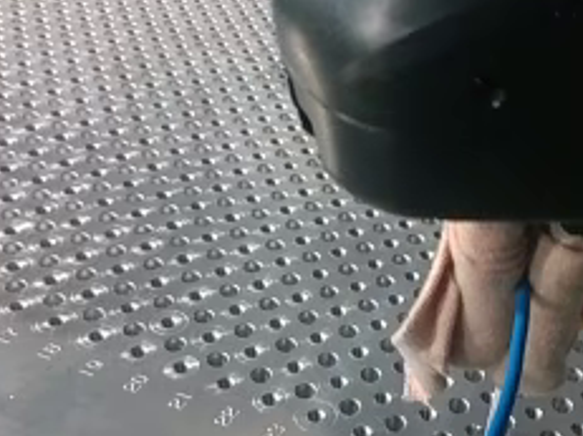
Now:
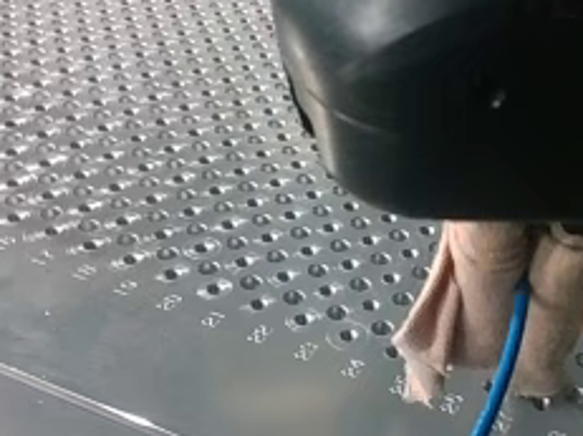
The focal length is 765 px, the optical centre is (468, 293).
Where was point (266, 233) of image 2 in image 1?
[234, 304]
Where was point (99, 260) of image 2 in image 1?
[64, 338]
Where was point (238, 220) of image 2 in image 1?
[206, 291]
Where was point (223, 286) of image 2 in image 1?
[190, 363]
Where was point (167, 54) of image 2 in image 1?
[135, 108]
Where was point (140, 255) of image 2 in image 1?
[106, 332]
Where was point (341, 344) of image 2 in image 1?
[309, 425]
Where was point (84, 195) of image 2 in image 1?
[50, 265]
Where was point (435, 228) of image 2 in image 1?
[403, 296]
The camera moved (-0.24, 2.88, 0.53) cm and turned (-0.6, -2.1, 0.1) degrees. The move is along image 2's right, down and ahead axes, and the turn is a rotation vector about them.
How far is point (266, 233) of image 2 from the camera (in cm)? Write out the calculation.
Match in image 1: (234, 304)
Lens distortion: small
With the camera's turn undone = (234, 304) rotated by (0.6, 2.1, -0.1) degrees = (264, 296)
Parallax in y = 296 - 233 = 63 px
Pixels from centre = 296 - 293 = 3 px
Depth = (focal length * move down - pixels from centre * move ahead) / parallax = (765 * 2.88 - 3 * 0.53) / 63 = (2203.2 - 1.59) / 63 = 2201.61 / 63 = 34.9 cm
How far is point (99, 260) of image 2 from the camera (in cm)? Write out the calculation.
Match in image 1: (64, 338)
Lens distortion: small
With the camera's turn undone = (64, 338) rotated by (0.6, 2.1, -0.1) degrees = (99, 330)
Parallax in y = 330 - 260 = 70 px
Pixels from centre = 330 - 293 = 37 px
Depth = (focal length * move down - pixels from centre * move ahead) / parallax = (765 * 2.88 - 37 * 0.53) / 70 = (2203.2 - 19.61) / 70 = 2183.59 / 70 = 31.2 cm
